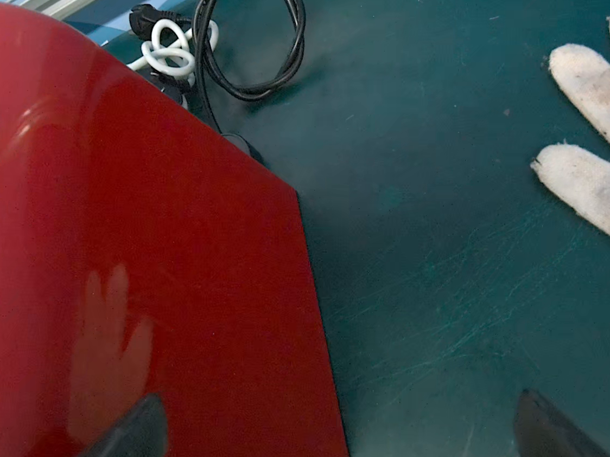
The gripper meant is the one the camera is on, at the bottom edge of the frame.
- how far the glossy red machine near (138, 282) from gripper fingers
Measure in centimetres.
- 7.4 centimetres
